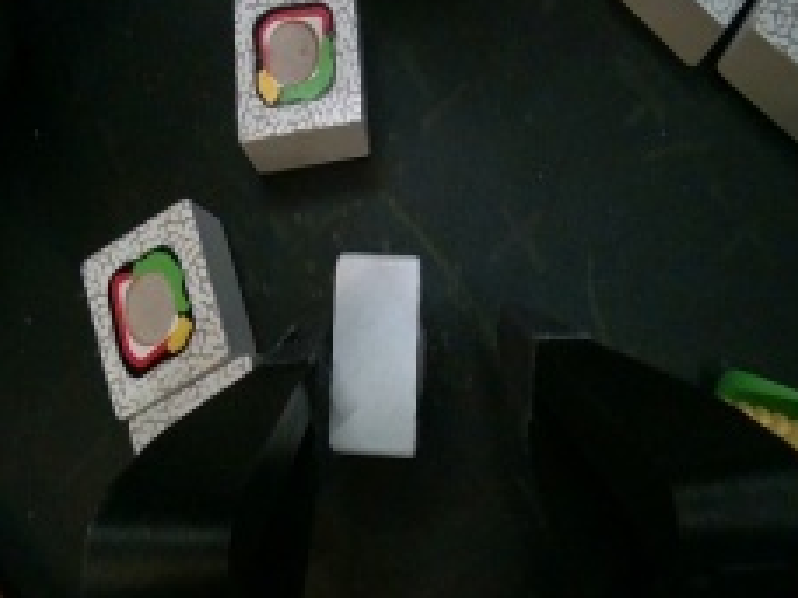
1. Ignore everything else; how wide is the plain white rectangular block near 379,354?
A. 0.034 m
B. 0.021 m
B
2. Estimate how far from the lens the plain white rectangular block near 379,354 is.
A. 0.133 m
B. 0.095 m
A
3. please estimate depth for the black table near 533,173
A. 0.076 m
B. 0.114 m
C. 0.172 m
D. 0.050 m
C
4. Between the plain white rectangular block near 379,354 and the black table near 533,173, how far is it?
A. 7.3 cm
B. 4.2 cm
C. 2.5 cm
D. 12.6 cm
A
